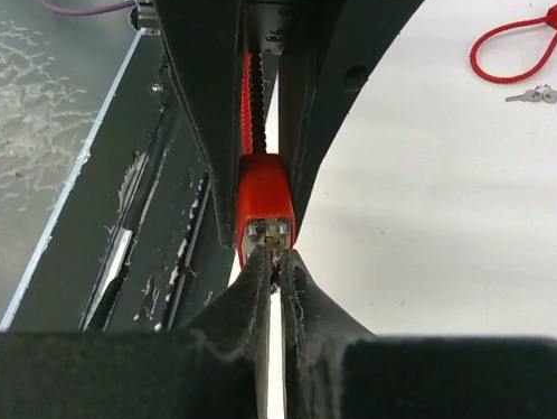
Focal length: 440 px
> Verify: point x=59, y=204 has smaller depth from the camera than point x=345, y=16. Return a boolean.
false
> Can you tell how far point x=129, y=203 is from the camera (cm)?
38.5
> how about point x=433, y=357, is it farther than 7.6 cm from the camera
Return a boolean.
false
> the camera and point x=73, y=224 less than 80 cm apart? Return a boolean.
true
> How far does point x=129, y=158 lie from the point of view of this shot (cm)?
40.7
